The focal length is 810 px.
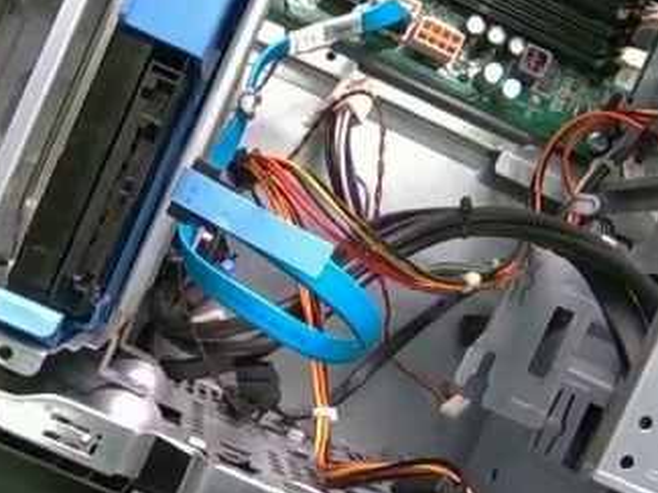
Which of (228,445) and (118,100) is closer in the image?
(118,100)

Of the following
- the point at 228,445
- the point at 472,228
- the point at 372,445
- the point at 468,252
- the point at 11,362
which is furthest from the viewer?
the point at 372,445

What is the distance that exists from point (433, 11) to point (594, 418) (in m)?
0.184

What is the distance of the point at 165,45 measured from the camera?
185 mm

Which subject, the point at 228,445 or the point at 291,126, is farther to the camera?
the point at 291,126

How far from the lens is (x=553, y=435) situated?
35.1 centimetres

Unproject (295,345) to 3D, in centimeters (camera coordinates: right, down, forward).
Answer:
(-1.0, 2.8, 22.6)

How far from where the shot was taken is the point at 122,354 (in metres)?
0.271

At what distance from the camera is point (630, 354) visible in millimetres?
234

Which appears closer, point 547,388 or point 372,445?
point 547,388

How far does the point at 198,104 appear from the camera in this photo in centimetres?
19.2

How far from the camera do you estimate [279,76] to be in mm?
340

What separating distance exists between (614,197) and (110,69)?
0.698 feet

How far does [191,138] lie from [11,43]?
0.580 feet

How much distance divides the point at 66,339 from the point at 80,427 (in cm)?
2.3

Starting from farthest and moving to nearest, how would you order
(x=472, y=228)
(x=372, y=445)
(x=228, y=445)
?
(x=372, y=445) → (x=472, y=228) → (x=228, y=445)

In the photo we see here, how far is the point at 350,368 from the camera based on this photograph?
0.344 metres

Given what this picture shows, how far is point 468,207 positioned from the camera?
293mm

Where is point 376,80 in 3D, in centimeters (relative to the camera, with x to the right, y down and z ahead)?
(1.9, -7.0, 34.5)

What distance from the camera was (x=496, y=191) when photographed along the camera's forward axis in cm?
35.6

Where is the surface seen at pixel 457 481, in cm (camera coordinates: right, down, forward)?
(3.1, 5.7, 19.6)

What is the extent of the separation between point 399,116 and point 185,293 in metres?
0.120

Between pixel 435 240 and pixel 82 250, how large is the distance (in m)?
0.150
